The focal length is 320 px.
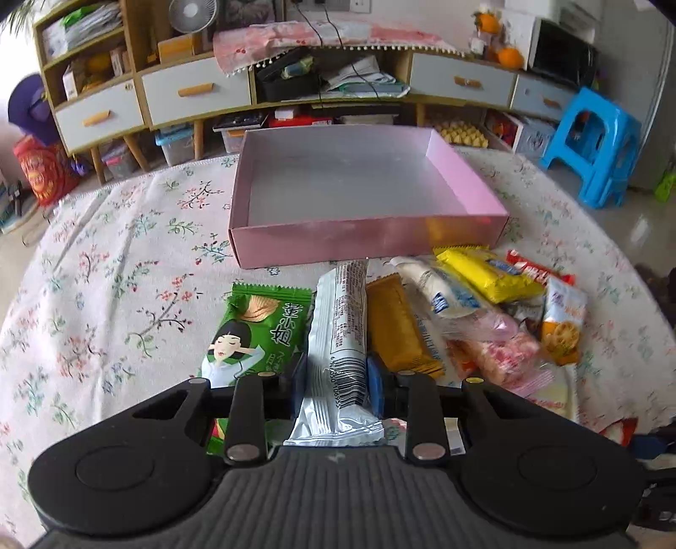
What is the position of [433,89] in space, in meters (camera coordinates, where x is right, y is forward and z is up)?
(0.357, 0.942, 0.721)

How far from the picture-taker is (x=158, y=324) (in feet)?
0.728

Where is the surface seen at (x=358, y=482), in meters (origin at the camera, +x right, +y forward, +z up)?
(0.005, 0.052, -0.037)

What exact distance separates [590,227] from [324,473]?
1.530 feet

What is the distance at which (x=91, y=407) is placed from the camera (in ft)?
0.562

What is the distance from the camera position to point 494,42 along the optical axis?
84.4cm

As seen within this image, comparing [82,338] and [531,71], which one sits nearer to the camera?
[82,338]

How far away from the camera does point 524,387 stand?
0.165 metres

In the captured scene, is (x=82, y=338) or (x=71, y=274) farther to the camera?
(x=71, y=274)

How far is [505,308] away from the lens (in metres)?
0.226

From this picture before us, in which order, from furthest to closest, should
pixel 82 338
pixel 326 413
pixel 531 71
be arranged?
1. pixel 531 71
2. pixel 82 338
3. pixel 326 413

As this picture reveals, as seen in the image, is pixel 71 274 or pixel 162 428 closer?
pixel 162 428

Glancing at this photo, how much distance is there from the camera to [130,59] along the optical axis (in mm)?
641

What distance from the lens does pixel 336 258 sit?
26.7cm

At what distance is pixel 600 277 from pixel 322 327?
0.340 m

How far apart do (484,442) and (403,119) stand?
4.430 feet

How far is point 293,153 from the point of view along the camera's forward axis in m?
0.375

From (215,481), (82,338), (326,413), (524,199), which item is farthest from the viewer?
(524,199)

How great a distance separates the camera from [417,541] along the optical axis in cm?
3.7

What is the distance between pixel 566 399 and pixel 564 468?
180 millimetres

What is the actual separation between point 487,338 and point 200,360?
0.197 m

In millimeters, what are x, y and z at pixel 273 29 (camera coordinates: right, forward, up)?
(-198, 747, 829)

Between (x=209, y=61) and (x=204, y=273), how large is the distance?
0.883 m
